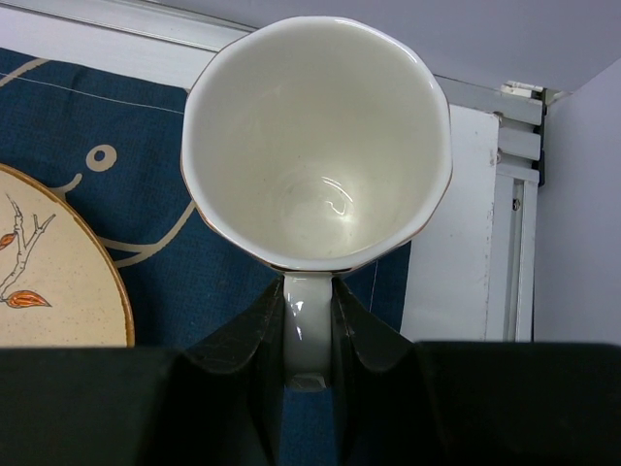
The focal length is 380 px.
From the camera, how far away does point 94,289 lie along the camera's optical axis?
198 millimetres

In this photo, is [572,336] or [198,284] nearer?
[198,284]

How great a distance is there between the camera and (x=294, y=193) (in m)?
0.164

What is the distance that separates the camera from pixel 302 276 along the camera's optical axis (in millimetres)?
118

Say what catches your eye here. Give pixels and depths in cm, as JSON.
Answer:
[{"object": "rail", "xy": [514, 243], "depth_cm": 26.6}, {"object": "white mug", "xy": [315, 146], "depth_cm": 15.6}]

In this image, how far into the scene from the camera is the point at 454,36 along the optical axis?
10.07 inches

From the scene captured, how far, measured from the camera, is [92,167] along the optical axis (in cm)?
22.7

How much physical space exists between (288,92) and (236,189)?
0.040 metres

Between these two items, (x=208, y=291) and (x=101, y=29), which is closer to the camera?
(x=208, y=291)

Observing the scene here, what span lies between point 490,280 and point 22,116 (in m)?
0.311

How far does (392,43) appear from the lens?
0.402 feet

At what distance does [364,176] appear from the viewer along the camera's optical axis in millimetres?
156

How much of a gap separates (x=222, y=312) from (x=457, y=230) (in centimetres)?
15.4

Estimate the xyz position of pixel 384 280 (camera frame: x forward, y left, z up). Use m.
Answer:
(0.229, -0.046, -0.029)

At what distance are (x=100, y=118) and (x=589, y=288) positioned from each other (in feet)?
1.055

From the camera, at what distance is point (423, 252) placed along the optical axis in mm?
239

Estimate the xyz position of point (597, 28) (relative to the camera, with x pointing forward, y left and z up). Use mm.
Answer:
(229, -175, 123)

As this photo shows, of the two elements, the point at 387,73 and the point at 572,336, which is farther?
the point at 572,336
